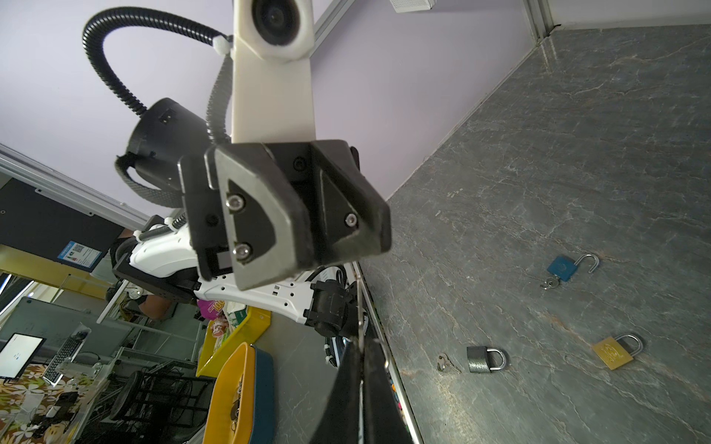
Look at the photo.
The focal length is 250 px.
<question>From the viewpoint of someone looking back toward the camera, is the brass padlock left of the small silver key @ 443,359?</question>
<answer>yes</answer>
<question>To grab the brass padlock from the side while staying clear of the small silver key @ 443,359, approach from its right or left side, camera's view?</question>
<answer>right</answer>
